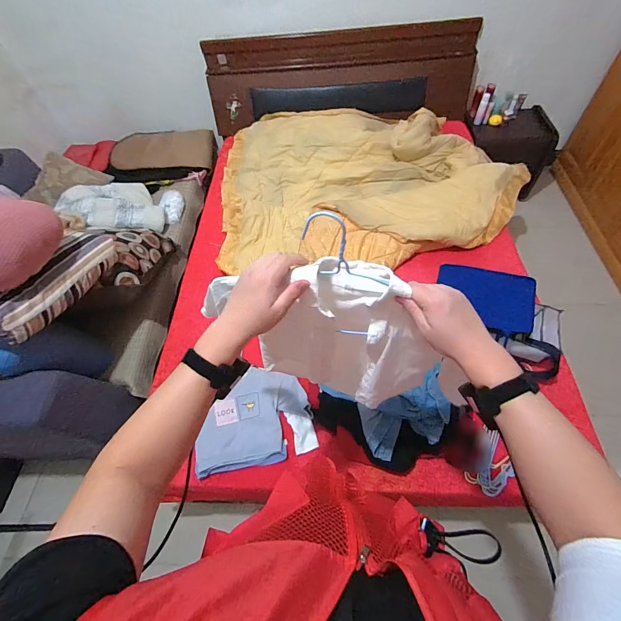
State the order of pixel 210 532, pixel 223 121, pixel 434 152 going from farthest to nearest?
pixel 223 121, pixel 434 152, pixel 210 532

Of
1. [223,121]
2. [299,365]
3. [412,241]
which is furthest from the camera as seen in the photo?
[223,121]

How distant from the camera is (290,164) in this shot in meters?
1.848

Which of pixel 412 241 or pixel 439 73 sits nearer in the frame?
pixel 412 241

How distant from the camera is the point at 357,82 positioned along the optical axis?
81.54 inches

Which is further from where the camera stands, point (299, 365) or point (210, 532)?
point (299, 365)

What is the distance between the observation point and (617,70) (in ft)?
6.216

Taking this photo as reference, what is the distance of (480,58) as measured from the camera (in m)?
1.963

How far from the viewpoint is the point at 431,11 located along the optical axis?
196.7 cm

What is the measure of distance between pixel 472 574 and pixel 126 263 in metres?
1.718

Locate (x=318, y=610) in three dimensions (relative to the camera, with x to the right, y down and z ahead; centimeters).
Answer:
(0.7, 23.8, 26.0)

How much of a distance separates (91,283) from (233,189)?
0.955m

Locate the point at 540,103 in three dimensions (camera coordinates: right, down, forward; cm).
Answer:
(148.5, -133.1, 210.5)

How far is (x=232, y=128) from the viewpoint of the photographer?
2.153m

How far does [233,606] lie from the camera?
238 mm

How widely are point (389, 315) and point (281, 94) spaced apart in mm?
2082

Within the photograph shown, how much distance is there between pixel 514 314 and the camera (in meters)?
1.027

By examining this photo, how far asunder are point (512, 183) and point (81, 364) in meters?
2.031

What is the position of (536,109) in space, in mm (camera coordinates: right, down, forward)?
(1431, -1270, 2066)

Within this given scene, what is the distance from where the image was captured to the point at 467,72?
6.454 ft

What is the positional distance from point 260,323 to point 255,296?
3.9 cm

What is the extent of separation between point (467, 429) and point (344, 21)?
2534 mm

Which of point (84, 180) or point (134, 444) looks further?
point (84, 180)
